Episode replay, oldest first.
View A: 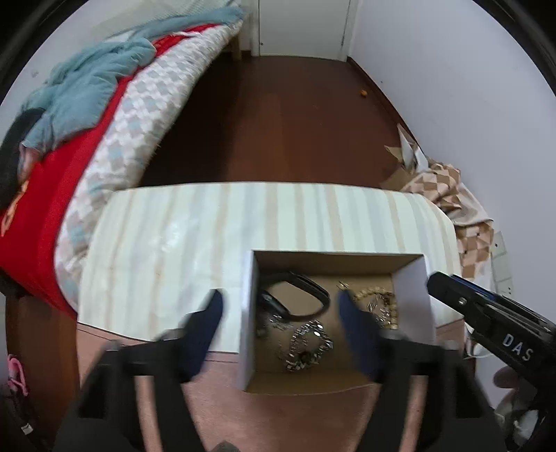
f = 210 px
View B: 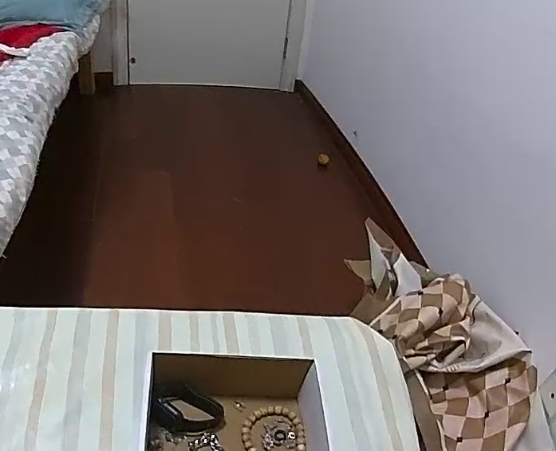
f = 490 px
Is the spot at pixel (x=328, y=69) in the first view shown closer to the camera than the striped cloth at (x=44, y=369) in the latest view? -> No.
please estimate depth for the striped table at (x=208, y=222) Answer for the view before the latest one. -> 265 millimetres.
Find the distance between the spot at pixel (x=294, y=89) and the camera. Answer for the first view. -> 1184 millimetres.
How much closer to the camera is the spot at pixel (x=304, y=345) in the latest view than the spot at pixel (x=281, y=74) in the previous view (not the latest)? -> 699 millimetres.
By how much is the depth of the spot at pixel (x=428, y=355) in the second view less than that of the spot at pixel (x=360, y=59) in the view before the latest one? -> 385 millimetres.
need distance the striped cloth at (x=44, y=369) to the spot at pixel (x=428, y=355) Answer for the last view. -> 720 millimetres.
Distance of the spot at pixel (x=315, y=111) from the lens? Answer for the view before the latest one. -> 1078 millimetres.
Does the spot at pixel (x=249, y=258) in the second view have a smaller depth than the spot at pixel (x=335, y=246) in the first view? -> No.
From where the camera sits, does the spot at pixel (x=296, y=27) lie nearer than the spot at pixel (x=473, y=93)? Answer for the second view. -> No.
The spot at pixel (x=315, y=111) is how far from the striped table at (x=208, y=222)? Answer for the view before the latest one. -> 1119 millimetres.
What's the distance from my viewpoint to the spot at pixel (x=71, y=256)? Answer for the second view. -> 1278 millimetres.
